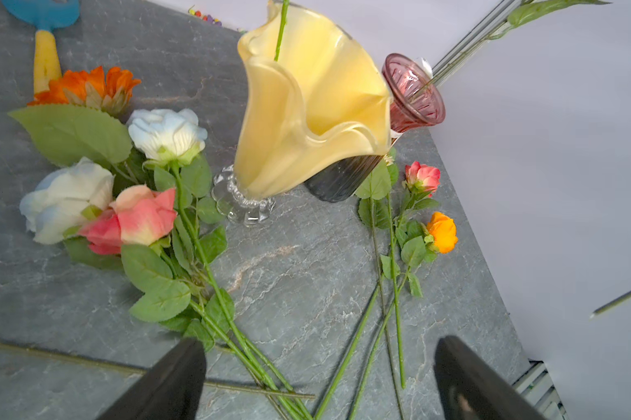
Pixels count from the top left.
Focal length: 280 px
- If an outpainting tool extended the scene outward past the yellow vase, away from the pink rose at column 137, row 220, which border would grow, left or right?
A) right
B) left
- A
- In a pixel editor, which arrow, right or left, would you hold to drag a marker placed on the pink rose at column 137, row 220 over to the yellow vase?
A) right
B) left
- A
